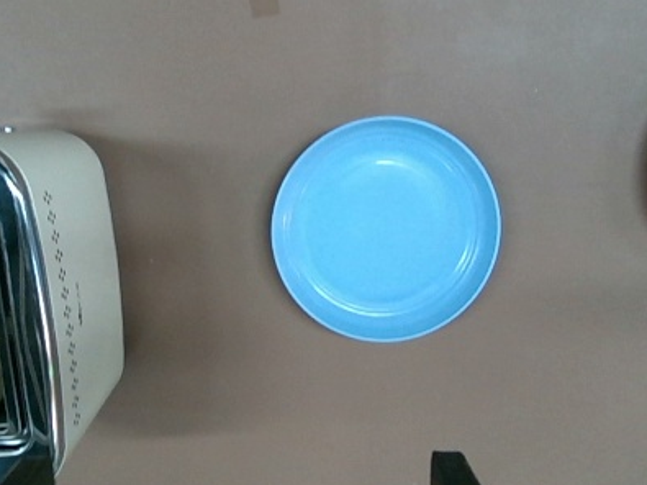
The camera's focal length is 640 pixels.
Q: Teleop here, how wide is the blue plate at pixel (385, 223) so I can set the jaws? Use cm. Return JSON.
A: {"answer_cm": 19.9}
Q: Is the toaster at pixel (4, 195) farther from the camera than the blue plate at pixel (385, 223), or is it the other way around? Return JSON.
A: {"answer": "blue plate"}
